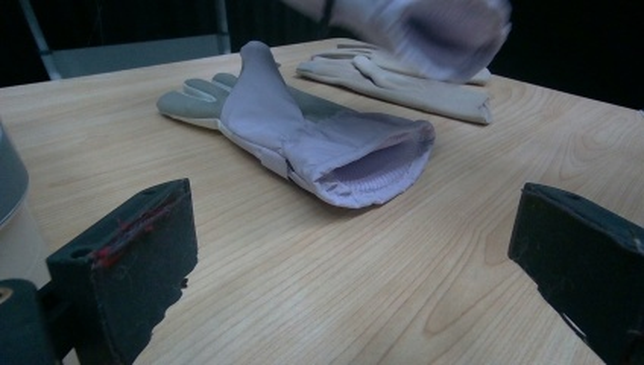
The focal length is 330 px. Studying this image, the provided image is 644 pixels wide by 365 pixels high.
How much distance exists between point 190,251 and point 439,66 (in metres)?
0.191

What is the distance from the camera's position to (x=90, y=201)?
205 mm

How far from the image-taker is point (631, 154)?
28.5cm

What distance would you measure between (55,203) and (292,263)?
15.6 centimetres

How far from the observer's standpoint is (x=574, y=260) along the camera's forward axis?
0.233ft

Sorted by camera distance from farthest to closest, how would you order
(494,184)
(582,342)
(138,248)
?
(494,184)
(582,342)
(138,248)

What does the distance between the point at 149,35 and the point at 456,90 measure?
0.894 metres

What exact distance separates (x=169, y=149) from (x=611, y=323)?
0.273m

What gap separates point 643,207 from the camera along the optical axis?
0.222 m

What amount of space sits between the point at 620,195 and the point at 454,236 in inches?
5.66

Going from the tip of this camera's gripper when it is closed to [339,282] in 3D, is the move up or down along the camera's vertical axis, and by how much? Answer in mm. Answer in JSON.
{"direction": "down", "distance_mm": 41}

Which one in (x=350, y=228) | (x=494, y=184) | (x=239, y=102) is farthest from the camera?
(x=239, y=102)

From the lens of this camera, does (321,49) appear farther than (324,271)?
Yes

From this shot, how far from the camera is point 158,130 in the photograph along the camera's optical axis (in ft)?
0.957

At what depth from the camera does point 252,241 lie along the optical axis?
0.599 ft

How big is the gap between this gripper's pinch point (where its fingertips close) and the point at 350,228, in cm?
8.4

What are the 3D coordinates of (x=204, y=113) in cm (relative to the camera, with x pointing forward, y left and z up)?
(28.3, 10.1, 6.0)

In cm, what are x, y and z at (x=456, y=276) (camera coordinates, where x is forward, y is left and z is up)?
(16.7, -6.8, -4.7)

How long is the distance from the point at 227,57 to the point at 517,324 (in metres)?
0.504

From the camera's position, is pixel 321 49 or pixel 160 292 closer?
pixel 160 292

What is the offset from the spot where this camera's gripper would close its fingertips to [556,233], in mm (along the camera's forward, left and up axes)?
(-38, -44, -4)

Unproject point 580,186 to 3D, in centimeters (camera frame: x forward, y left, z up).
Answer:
(24.2, -19.2, -0.3)

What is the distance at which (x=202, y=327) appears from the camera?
0.139 meters

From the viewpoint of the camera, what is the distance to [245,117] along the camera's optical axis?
0.835ft

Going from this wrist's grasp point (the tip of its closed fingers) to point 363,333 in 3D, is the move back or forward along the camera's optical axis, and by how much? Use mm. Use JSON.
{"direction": "forward", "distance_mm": 26}

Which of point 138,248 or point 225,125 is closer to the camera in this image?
point 138,248

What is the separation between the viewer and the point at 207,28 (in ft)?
3.305
